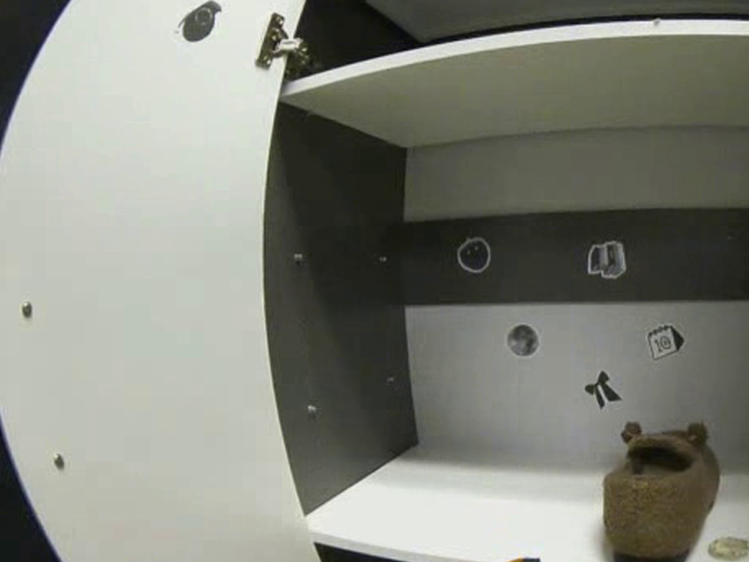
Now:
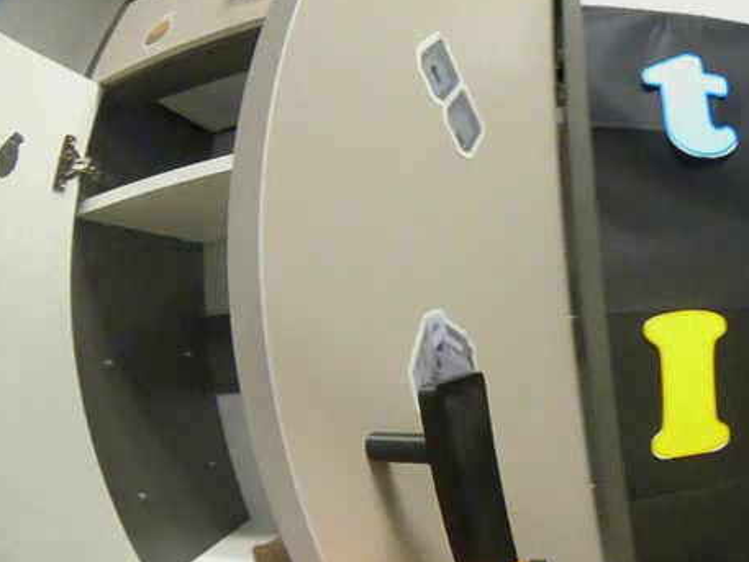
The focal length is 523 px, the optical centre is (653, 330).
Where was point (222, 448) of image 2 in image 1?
[402, 364]
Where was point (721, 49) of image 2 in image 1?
out of view
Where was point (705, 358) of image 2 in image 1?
out of view
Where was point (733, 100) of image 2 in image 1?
out of view
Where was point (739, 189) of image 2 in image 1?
out of view
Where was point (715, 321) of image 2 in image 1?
out of view
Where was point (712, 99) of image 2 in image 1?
out of view
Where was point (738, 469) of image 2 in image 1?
out of view
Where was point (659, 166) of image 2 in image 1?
out of view
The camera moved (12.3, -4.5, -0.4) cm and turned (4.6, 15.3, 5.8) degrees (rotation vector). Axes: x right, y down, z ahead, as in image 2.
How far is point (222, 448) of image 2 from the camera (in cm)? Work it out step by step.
Same point in image 1: (402, 364)
Lens distortion: too large to triangulate
Estimated depth: about 52.6 cm
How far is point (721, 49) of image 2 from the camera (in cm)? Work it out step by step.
Same point in image 1: out of view, so can't triangulate
Estimated depth: about 109.4 cm
